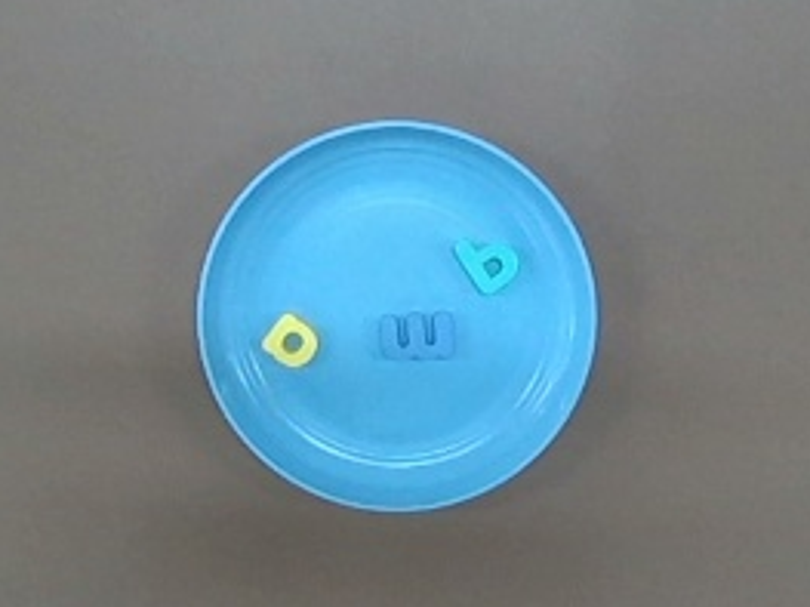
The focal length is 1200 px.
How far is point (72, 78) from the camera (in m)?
0.598
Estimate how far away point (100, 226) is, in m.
0.612
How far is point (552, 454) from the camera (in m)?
0.634
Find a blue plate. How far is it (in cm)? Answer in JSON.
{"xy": [395, 318], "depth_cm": 61.4}
